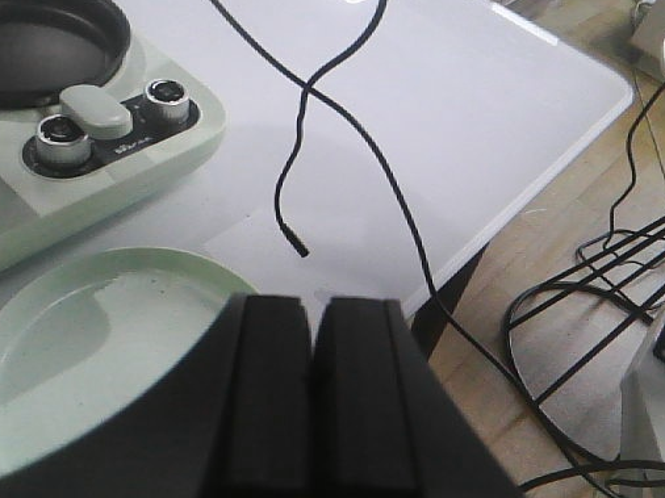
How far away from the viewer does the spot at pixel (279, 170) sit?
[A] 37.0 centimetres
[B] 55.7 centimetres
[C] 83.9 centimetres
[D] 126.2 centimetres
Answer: B
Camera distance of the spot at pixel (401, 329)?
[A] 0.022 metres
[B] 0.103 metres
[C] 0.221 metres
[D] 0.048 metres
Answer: B
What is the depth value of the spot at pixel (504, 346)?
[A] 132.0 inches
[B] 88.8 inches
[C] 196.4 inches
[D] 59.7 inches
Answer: D
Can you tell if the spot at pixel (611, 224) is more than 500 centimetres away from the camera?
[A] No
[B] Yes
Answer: A
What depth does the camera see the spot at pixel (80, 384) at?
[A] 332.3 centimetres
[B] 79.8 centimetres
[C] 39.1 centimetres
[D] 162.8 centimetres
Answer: C
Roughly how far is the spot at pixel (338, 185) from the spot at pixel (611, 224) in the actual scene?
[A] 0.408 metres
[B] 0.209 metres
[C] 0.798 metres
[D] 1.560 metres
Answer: D
